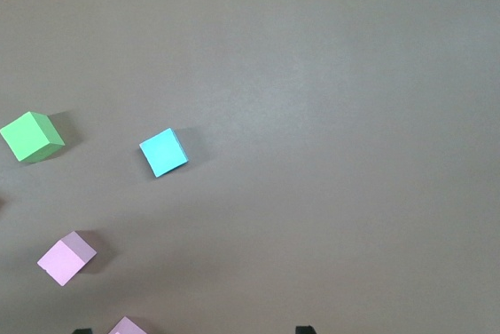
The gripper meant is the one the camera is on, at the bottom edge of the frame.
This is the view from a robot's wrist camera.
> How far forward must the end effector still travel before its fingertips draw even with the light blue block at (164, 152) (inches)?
16.3
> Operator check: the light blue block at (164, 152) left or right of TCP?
left
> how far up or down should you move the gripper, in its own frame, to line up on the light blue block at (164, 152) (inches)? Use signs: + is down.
-4.0
